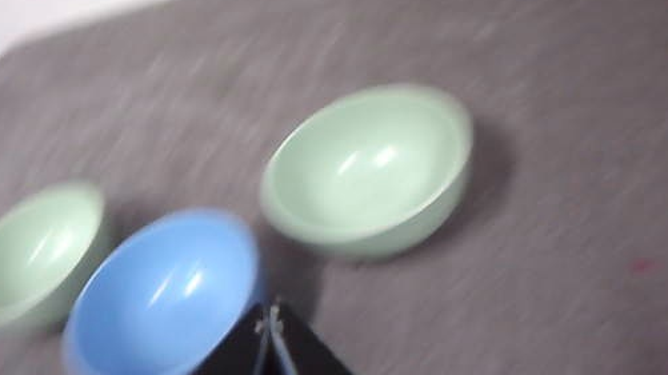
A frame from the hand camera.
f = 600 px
Horizontally, the gripper falls on this side of the blue bowl @ (175, 287) in the photo: right
To reach the pale green bowl @ (362, 183), the blue bowl @ (175, 287) would have to move horizontally in the image, toward the right.
For the blue bowl @ (175, 287) versus the pale green bowl @ (362, 183) in the camera frame, the vertical direction is down.
